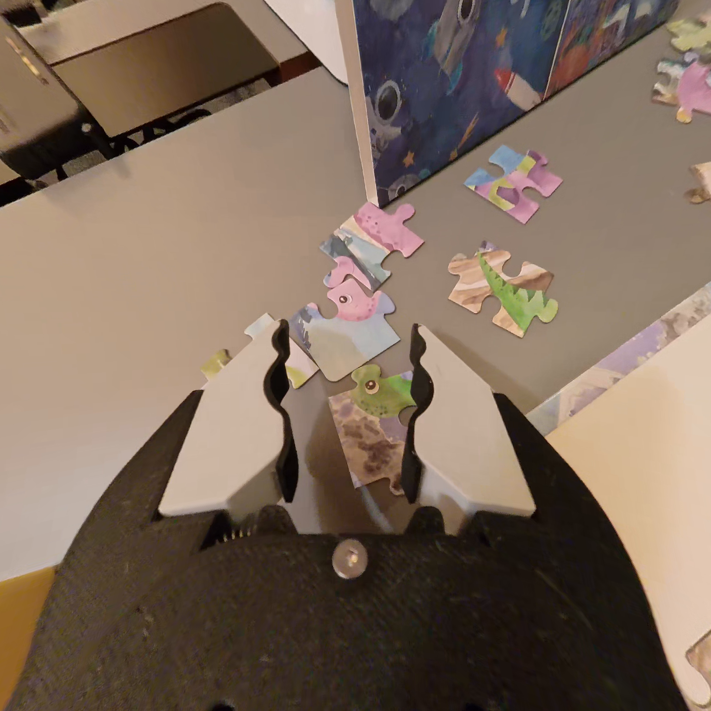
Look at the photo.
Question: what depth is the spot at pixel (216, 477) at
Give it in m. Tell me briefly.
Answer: The spot at pixel (216, 477) has a depth from the camera of 0.067 m.

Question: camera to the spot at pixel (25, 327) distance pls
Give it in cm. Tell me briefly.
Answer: The spot at pixel (25, 327) is at a depth of 16.7 cm.

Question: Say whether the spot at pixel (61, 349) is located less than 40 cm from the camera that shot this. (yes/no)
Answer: Yes.

